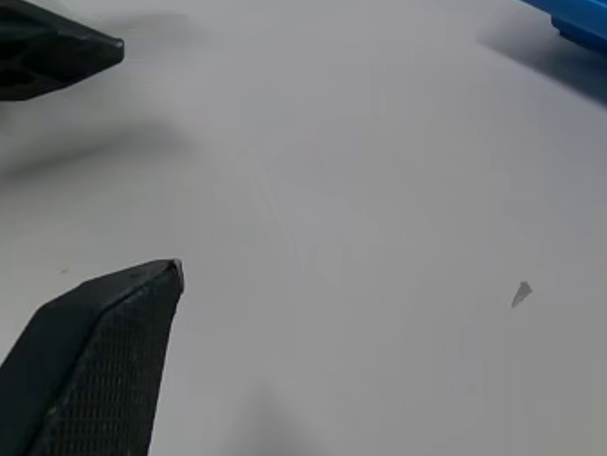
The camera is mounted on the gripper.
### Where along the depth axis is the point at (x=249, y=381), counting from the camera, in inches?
~5.5 inches

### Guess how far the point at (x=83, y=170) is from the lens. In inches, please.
~8.3 inches

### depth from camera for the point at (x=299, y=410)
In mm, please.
~135 millimetres

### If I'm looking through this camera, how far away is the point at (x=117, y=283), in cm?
~8.9 centimetres

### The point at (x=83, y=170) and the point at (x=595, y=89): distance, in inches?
~5.8 inches

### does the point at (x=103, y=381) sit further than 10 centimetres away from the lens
No

